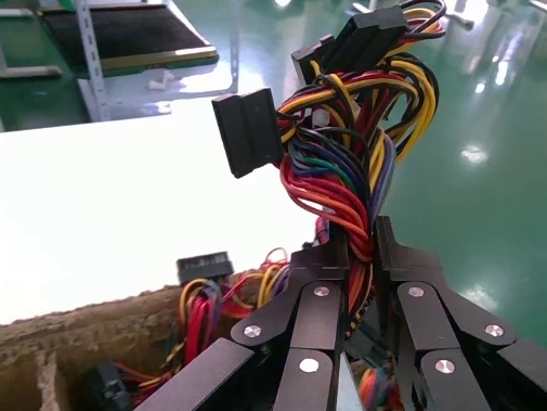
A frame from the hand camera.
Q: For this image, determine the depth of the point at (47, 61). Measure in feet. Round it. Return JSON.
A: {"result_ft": 9}
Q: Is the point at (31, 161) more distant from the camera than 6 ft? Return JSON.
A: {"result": false}
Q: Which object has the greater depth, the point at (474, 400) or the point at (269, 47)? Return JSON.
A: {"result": "point at (269, 47)"}
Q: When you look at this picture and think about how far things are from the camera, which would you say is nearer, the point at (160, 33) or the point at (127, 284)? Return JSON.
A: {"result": "point at (127, 284)"}
